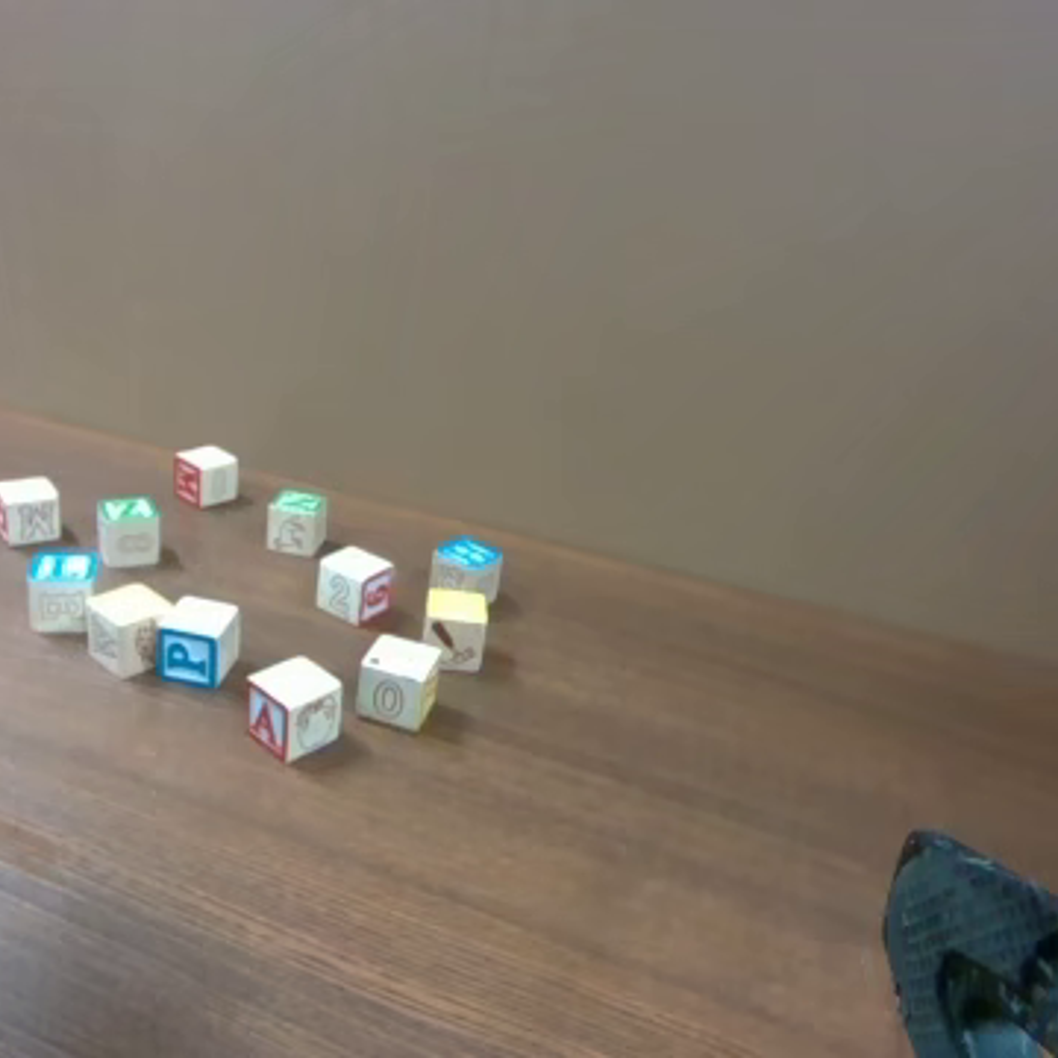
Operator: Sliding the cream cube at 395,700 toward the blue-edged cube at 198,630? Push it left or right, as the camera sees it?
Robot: Left.
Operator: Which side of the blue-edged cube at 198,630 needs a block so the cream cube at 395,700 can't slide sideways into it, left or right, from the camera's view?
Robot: Right.
